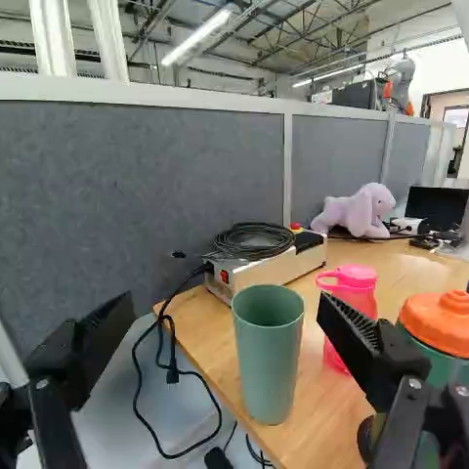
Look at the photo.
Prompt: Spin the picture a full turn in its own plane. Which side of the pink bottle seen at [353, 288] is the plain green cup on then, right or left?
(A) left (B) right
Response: A

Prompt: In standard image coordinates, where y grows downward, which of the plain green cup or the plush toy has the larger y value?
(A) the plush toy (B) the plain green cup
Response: B

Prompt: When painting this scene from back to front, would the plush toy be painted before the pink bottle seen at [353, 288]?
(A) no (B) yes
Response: B

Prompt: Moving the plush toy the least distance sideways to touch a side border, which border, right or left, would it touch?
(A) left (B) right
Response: B

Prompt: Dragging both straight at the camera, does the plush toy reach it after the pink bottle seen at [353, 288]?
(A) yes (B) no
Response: A

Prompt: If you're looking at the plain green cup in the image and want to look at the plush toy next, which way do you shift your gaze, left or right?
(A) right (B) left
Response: A

